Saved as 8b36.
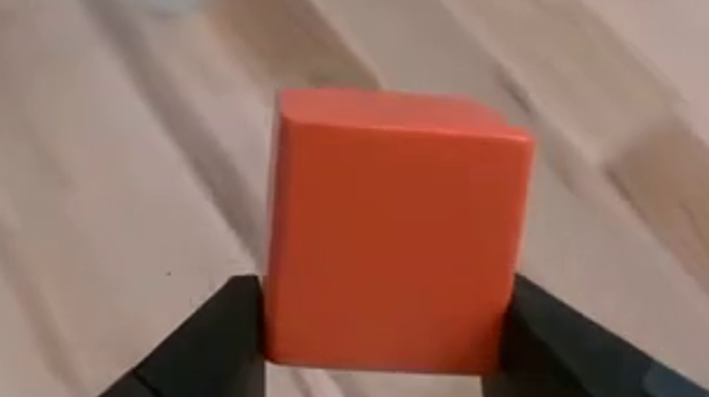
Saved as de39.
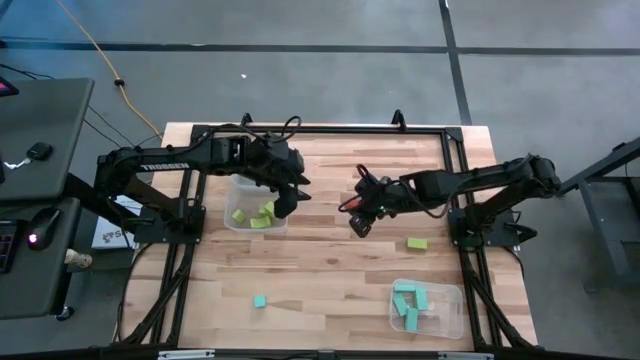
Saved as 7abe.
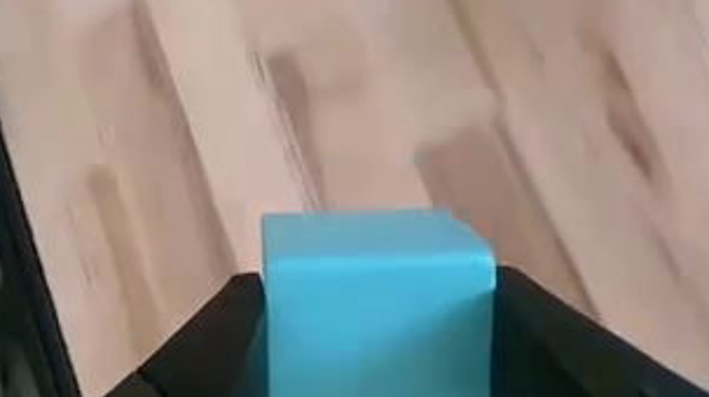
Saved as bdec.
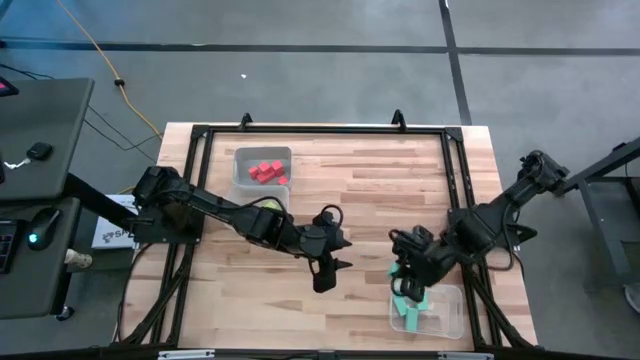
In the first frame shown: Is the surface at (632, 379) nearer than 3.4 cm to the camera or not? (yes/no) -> No.
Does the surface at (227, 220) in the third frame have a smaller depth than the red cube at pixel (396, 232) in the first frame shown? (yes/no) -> No.
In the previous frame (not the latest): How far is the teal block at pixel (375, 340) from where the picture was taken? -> 9.7 cm.
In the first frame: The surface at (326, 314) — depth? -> 9.2 cm.
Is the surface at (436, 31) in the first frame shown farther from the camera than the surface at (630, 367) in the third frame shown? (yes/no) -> Yes.
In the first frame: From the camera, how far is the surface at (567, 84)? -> 31.5 cm.
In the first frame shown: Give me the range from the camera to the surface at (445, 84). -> 32.4 cm.
